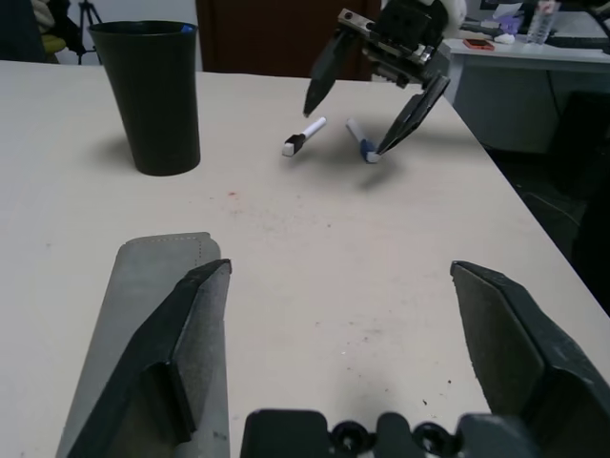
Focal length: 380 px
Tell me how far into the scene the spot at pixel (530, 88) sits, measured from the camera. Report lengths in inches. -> 64.6 in
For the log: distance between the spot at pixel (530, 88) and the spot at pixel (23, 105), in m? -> 1.856 m
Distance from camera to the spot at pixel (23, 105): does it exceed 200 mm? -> yes
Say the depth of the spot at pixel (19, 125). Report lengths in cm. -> 42.1 cm
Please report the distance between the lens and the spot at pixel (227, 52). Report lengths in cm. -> 201.3 cm
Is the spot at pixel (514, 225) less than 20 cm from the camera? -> no
